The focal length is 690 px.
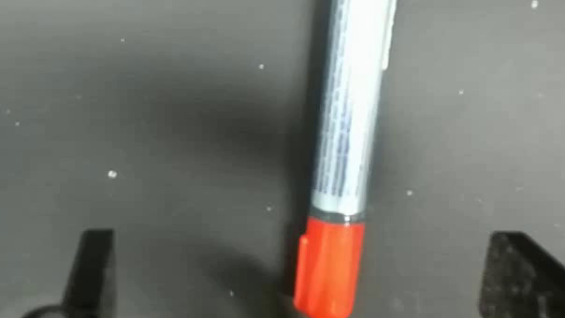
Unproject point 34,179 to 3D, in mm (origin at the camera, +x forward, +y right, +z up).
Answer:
(225, -85, -7)

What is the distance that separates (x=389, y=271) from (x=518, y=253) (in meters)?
0.096

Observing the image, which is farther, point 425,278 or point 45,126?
point 425,278

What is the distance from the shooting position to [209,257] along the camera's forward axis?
0.781 ft

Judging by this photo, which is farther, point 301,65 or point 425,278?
point 425,278

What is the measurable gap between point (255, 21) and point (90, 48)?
54 mm

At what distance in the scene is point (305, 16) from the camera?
222 millimetres

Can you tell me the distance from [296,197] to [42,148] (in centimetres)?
8.8

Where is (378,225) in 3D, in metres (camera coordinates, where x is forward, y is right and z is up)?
(0.242, 0.032, -0.023)

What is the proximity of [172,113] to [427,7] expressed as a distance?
8.7 centimetres

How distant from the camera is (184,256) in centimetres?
23.7

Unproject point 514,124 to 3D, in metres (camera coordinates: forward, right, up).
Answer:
(0.238, 0.074, 0.011)

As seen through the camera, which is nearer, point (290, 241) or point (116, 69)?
point (116, 69)

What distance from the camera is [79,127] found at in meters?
0.222

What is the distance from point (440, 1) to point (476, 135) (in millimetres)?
45

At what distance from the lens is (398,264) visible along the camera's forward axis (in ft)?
0.807

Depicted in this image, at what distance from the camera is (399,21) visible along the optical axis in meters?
0.226

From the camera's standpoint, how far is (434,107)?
9.20 inches

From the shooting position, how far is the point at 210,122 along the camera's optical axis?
22.7 cm

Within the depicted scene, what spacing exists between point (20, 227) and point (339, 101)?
116 millimetres

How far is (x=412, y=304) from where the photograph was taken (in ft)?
0.821
